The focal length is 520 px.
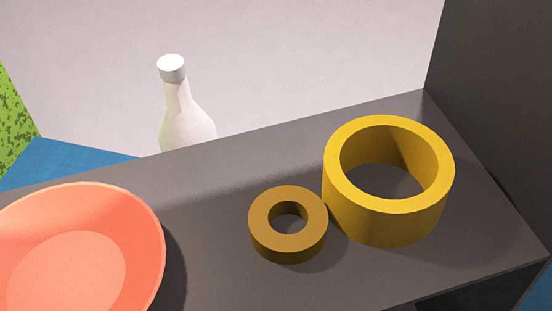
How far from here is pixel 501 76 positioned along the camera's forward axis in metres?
0.403

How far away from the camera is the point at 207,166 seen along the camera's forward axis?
46.8 cm

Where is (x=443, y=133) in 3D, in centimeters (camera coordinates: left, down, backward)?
(-15.6, -2.0, -48.6)

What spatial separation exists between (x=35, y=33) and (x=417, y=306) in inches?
87.90

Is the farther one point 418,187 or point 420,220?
point 418,187

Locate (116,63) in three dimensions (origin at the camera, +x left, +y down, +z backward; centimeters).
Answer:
(67.7, -39.0, -219.9)

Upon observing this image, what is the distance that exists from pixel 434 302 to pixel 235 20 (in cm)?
195.2

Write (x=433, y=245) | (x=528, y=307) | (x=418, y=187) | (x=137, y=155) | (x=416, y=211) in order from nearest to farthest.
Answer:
(x=416, y=211), (x=433, y=245), (x=418, y=187), (x=528, y=307), (x=137, y=155)

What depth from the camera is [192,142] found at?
64.7 centimetres

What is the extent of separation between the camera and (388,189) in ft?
1.459

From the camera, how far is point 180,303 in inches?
15.03

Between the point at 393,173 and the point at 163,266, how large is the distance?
211 mm

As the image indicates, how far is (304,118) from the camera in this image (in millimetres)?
504

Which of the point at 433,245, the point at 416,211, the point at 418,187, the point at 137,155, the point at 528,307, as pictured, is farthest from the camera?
the point at 137,155

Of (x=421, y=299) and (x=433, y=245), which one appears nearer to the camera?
(x=421, y=299)

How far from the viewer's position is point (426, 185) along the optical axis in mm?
436

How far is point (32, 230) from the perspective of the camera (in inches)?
16.38

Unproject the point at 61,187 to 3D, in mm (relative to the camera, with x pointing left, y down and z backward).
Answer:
(176, 26, -426)

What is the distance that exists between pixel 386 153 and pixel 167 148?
0.308 metres

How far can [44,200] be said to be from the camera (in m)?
0.422

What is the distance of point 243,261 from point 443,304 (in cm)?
31.9

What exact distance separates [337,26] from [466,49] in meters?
1.954
